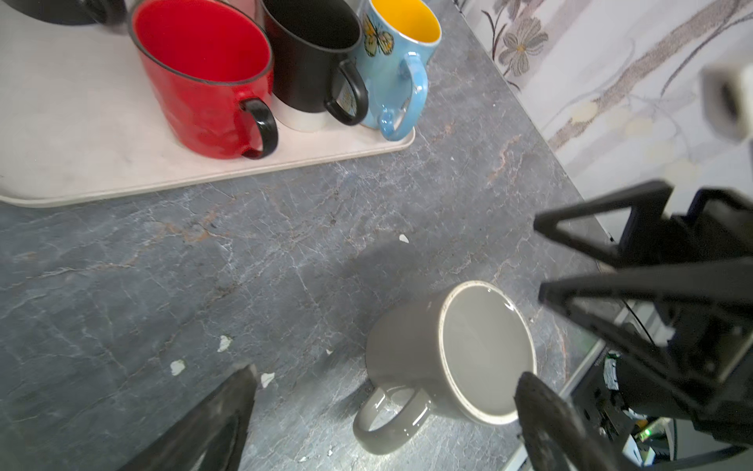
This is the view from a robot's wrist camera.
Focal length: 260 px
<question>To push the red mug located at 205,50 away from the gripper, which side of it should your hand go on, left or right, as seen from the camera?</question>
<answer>right</answer>
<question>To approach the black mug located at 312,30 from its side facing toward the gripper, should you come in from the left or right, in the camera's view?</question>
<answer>right</answer>
